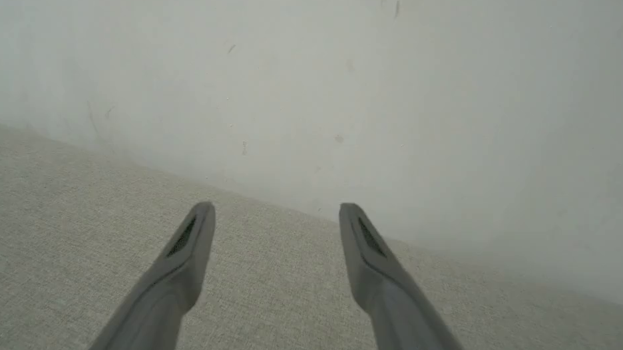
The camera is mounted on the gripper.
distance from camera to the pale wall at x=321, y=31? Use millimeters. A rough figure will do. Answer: 357 millimetres
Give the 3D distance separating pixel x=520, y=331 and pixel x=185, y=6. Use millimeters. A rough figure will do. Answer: 457 millimetres
